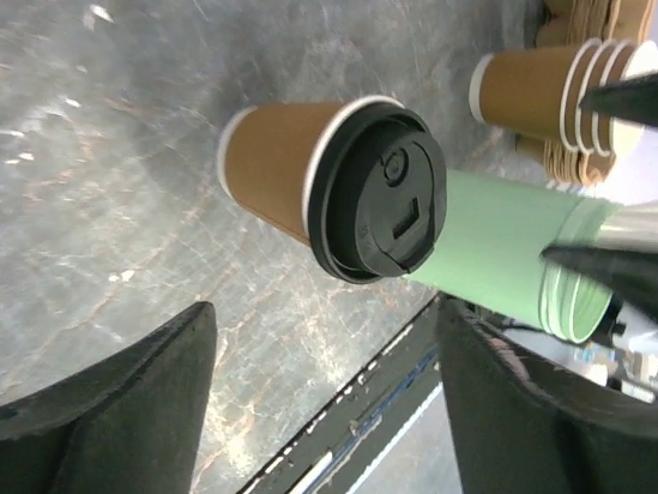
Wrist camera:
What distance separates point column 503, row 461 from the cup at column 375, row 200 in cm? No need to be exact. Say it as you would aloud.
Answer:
fifteen centimetres
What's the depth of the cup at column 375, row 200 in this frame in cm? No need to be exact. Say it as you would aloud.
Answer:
twenty-three centimetres
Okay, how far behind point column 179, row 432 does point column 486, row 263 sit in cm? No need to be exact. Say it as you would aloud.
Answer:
twenty-seven centimetres
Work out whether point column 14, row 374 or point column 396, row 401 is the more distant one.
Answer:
point column 396, row 401
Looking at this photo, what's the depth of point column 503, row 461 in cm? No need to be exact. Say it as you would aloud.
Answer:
nine centimetres
